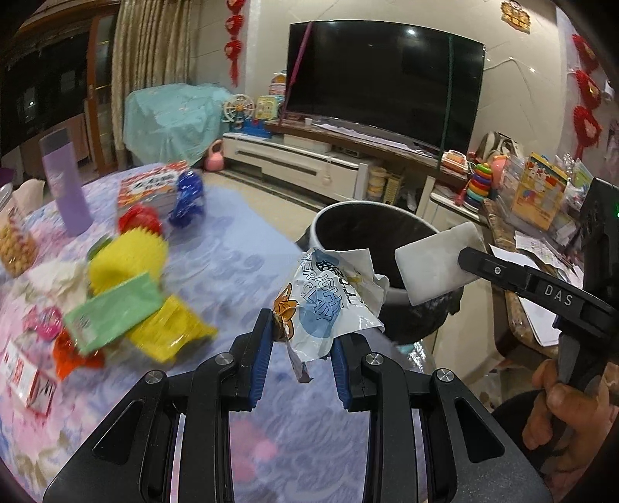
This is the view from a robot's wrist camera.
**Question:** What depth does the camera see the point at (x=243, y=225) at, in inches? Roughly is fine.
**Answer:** The camera is 13 in from the point at (x=243, y=225).

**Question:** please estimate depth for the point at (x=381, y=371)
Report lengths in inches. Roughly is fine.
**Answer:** About 3 in from the camera.

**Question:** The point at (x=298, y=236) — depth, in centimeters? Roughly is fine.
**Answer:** Estimated at 119 cm.

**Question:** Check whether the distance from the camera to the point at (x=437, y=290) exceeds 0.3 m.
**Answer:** no

